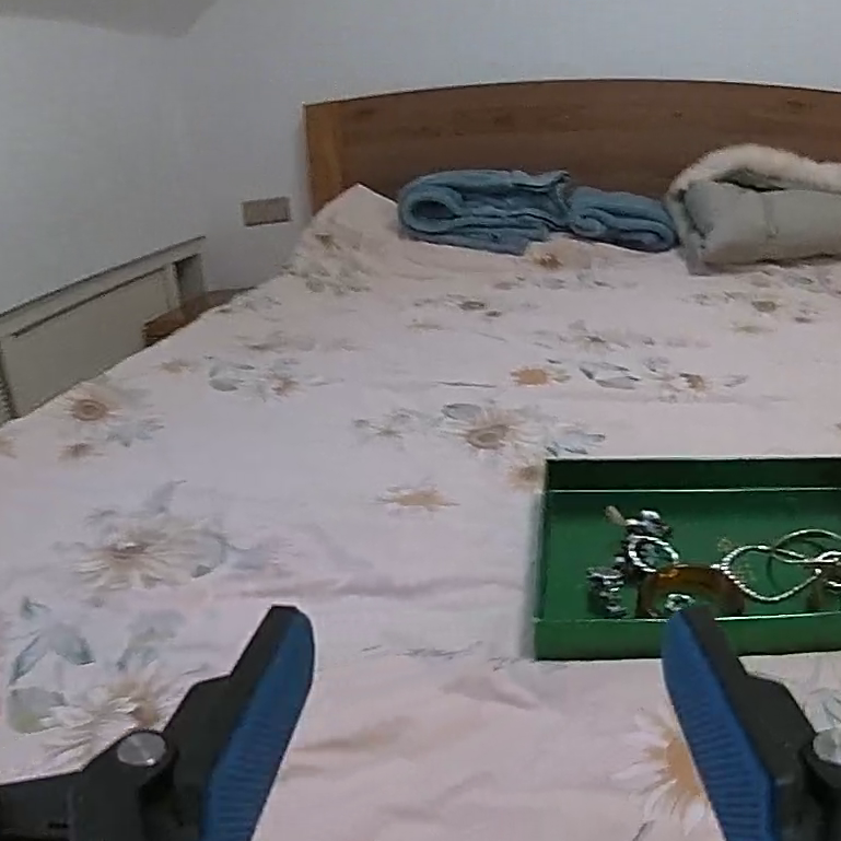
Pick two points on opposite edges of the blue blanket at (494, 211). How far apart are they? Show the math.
True size: about 67.3 cm
Opposite edges: (398, 207), (670, 220)
Size in the image = sqrt((670 - 398)^2 + (220 - 207)^2) = 272 px
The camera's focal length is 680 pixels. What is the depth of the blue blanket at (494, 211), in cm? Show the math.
Distance = focal length * true size / size in the image = 680 * 67.3 / 272 = 168.2 cm
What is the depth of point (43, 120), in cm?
128.4
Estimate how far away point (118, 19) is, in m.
1.457
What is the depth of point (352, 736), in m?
0.366
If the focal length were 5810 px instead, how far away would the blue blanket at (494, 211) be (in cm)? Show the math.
Distance = focal length * true size / size in the image = 5810 * 67.3 / 272 = 1437.5 cm
